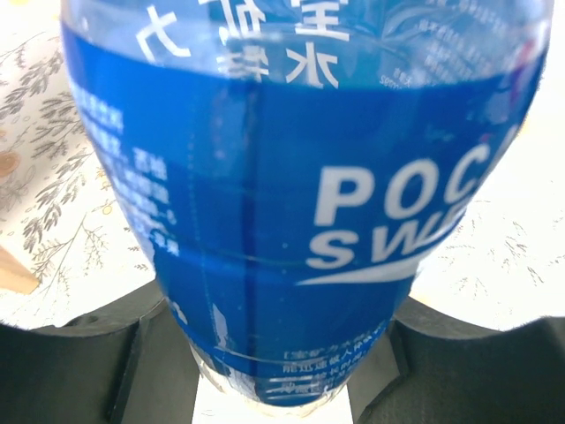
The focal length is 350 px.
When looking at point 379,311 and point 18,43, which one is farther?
point 18,43

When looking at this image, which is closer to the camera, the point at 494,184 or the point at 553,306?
the point at 553,306

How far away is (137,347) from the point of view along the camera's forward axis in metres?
0.072

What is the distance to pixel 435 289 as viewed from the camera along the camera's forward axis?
0.915 feet

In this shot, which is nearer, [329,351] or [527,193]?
[329,351]

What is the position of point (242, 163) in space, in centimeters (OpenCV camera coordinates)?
(-0.4, -0.7, 4.5)

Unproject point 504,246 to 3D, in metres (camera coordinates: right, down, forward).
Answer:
(0.196, 0.026, 0.293)

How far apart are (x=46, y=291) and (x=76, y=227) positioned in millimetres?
58

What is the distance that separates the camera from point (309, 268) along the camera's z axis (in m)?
0.052

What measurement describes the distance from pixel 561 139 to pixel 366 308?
393 mm

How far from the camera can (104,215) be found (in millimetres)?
310

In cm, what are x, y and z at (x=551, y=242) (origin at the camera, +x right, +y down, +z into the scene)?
(23.7, 2.3, 29.3)

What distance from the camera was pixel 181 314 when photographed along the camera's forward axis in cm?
7.2

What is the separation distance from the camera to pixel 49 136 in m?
0.347

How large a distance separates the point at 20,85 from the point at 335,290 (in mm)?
458

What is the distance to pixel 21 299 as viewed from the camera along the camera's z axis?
0.917ft

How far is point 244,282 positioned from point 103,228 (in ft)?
0.954

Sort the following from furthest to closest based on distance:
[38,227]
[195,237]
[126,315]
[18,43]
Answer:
[18,43] > [38,227] > [126,315] > [195,237]

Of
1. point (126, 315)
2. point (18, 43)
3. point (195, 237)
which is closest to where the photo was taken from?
point (195, 237)

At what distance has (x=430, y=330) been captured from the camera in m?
0.066

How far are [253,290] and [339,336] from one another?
0.072ft

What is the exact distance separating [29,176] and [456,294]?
398 mm

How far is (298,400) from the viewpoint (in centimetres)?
8.7
